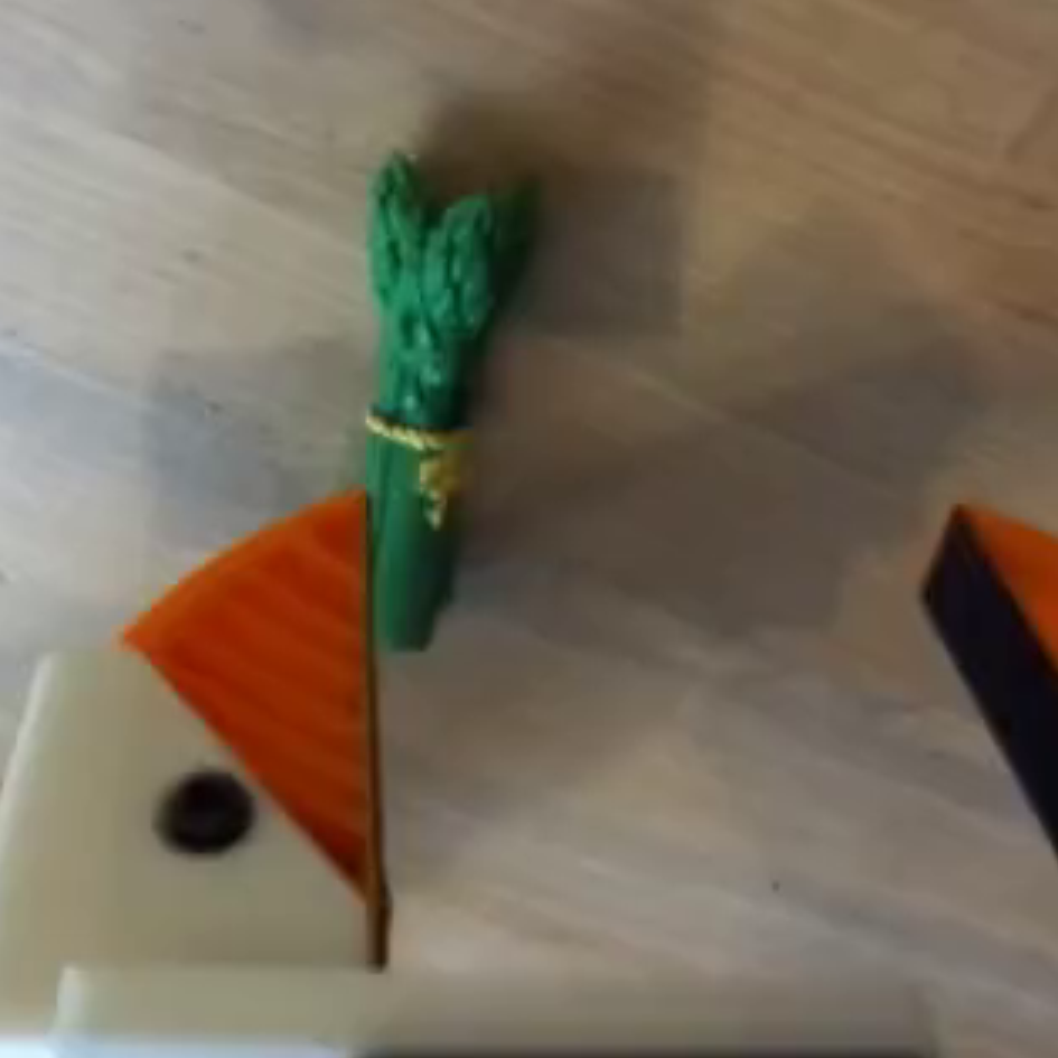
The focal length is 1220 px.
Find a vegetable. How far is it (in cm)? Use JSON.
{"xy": [431, 381], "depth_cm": 25.6}
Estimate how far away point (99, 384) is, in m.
0.27
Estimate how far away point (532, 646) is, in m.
0.30
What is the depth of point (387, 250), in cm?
25.1
